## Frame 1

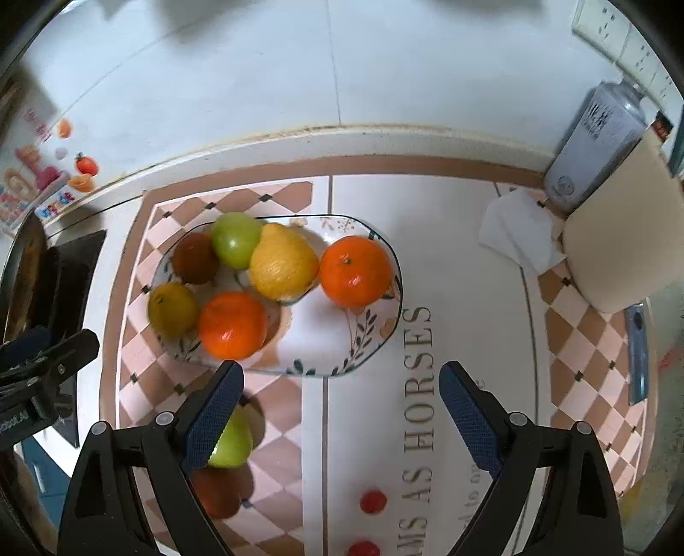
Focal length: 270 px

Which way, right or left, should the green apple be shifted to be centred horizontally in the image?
Right

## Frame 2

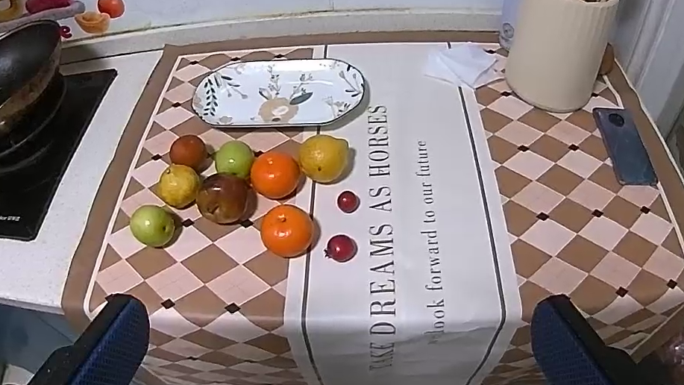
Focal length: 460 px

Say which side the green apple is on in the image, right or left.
Left

